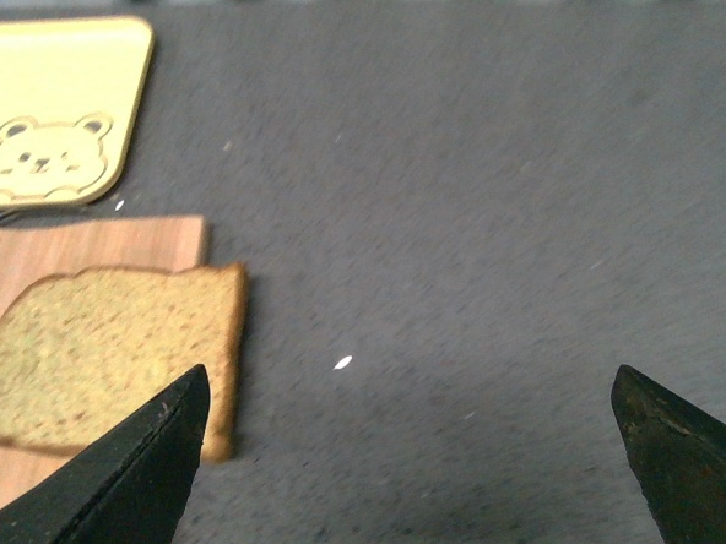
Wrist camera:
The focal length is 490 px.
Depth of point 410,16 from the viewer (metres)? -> Maybe 0.486 m.
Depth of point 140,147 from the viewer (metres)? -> Maybe 0.396 m.
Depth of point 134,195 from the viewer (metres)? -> Maybe 0.369 m.
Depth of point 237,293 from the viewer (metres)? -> Maybe 0.293 m.
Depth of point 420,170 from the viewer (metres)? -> Maybe 0.376 m.
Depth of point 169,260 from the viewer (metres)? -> Maybe 0.322 m.
